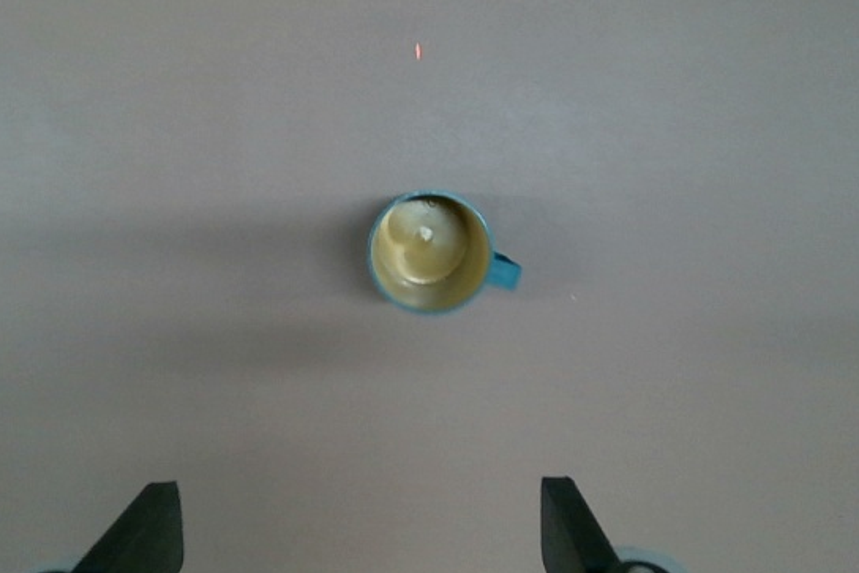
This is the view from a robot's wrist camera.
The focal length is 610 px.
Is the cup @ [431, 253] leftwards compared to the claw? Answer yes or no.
no
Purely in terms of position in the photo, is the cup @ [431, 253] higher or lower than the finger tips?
higher
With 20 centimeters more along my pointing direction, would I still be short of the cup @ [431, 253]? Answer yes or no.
yes
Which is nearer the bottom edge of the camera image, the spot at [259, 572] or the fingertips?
the spot at [259, 572]
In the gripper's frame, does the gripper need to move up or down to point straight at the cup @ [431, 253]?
up
